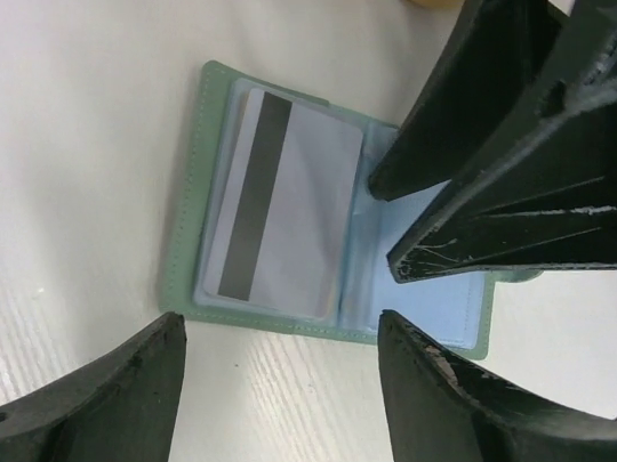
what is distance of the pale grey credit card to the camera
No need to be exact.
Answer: ~21cm
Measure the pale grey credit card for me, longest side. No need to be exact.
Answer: ~9cm
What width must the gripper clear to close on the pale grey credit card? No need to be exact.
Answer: ~5cm
